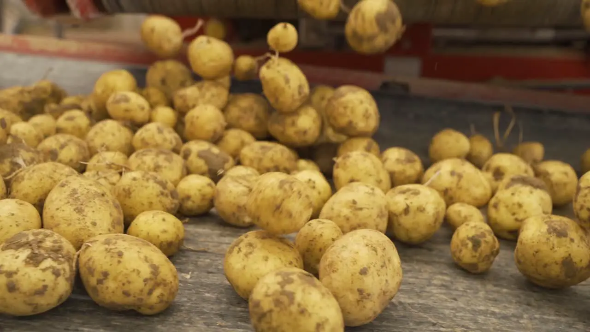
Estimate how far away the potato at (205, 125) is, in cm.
89.1
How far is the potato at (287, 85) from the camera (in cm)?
86.3
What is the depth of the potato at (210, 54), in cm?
92.5
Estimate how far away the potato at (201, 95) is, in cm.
92.5
